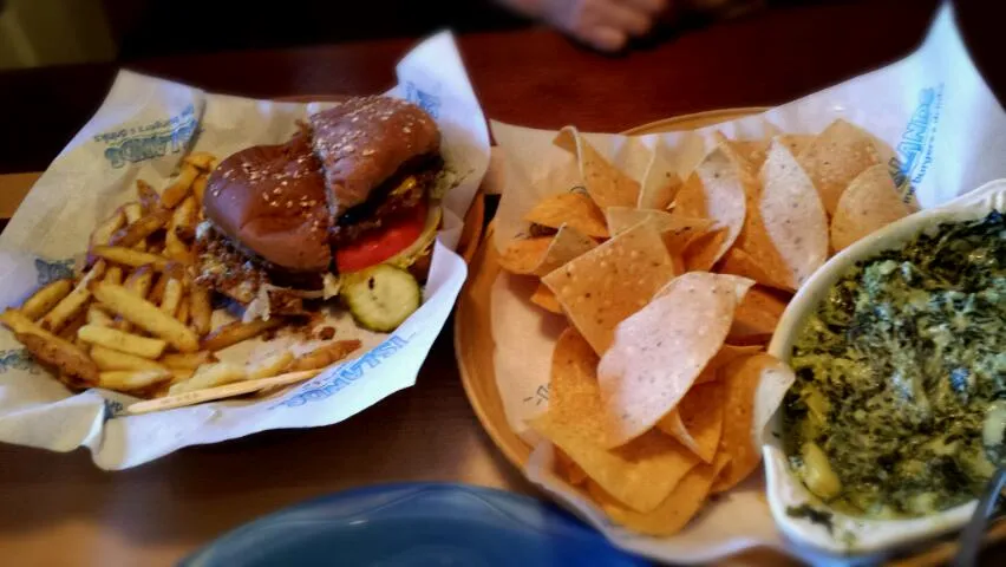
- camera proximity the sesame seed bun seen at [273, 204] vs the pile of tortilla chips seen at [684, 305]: the pile of tortilla chips
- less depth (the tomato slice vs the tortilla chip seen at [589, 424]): the tortilla chip
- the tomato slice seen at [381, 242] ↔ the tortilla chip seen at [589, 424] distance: 19.3cm
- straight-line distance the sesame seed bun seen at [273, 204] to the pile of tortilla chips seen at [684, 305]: 25.2cm
